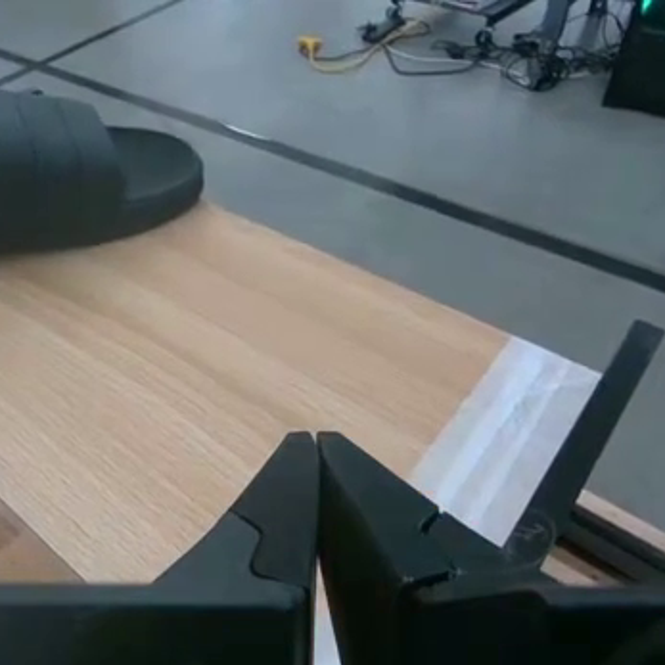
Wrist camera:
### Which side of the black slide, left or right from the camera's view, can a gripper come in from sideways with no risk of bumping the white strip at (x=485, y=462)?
Left

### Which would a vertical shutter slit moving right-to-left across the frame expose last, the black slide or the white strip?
The black slide

